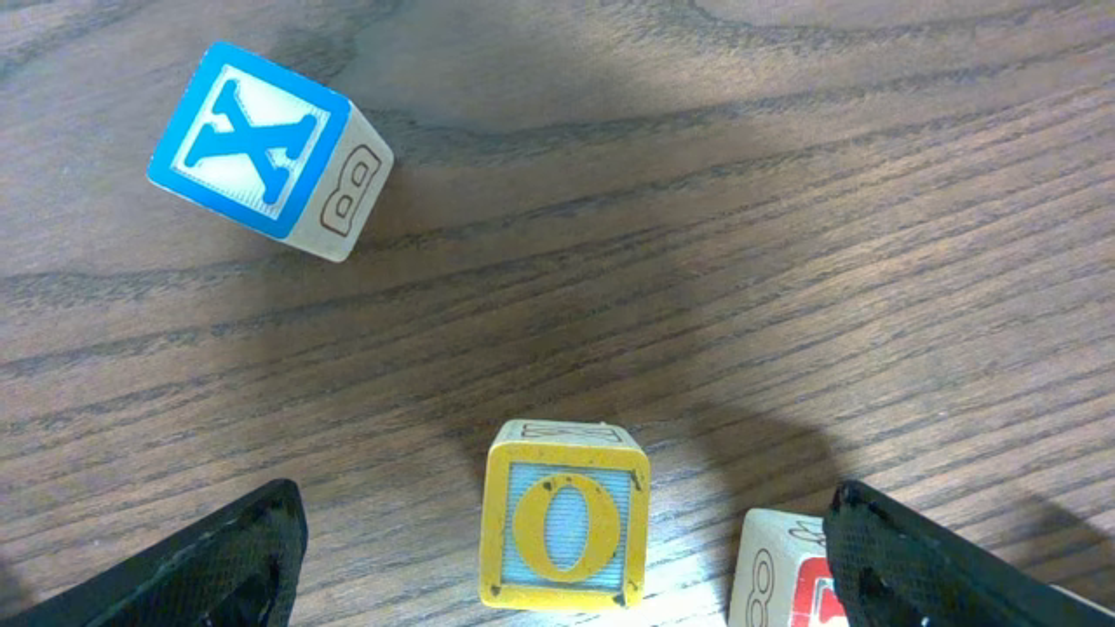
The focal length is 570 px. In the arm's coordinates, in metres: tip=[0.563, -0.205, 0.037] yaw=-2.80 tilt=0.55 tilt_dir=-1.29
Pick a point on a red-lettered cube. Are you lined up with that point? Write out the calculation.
Red-lettered cube: pixel (788, 584)
Going straight down, the gripper lands at: (554, 500)
Error right in the image ≈ 0.046 m
Error up in the image ≈ -0.017 m
Image right, in the arm's axes = (cos(yaw), sin(yaw)) = (cos(-2.80), sin(-2.80)) = (-0.942, -0.335)
Image up, in the arm's axes = (-sin(yaw), cos(yaw)) = (0.335, -0.942)
Move = error right × image right + error up × image up = 0.046 × (-0.942, -0.335) + (-0.017) × (0.335, -0.942) = (-0.049, 0.001) m
New position = tip + move = (0.563, -0.205) + (-0.049, 0.001) = (0.514, -0.204) m
Distance to move = √((-0.049)² + 0.001²) = 0.049 m
Lined up (within 0.02 m)? 0.049 ≥ 0.02, so no
